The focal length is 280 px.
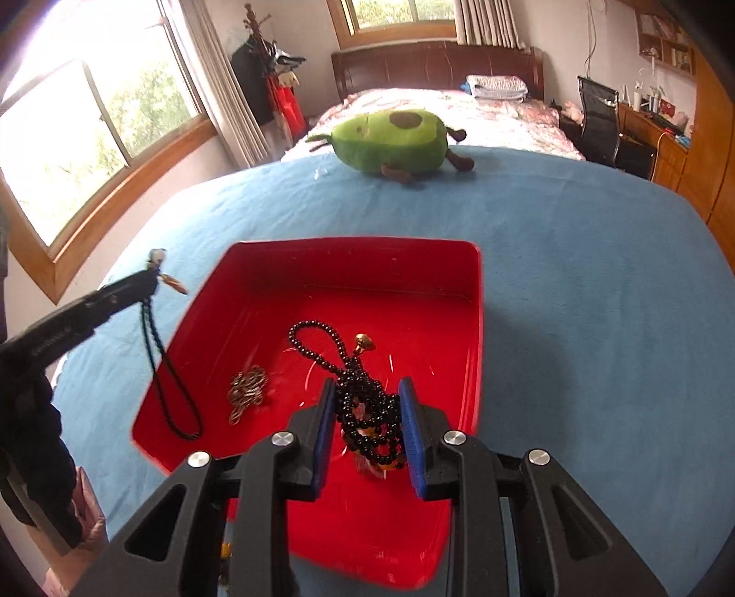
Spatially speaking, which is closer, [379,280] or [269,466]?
[269,466]

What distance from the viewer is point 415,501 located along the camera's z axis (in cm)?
16.3

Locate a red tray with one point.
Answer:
(478, 294)

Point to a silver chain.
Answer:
[248, 391]

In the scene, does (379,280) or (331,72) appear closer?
(379,280)

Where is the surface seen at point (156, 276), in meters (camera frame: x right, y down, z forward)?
(-0.140, -0.024, 0.148)

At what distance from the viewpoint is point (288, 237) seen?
0.369 meters

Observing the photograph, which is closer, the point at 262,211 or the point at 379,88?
the point at 262,211

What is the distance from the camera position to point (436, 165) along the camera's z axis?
37.0 centimetres

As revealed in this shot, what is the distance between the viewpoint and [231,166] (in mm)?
1647

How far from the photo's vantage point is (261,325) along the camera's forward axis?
0.942 feet

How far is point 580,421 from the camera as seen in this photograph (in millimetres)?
163

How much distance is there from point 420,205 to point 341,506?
344 mm

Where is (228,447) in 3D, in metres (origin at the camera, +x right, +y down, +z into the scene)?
(-0.124, 0.121, 0.211)

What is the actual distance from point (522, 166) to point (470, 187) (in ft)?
0.424

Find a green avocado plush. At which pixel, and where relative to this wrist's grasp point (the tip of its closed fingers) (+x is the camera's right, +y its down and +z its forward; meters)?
(391, 137), offset (0.033, -0.289, 0.219)

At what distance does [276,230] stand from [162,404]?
28.4 cm

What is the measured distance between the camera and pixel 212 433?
22.1cm

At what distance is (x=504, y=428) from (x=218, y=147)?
2.120 metres

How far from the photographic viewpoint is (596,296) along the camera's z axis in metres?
0.217
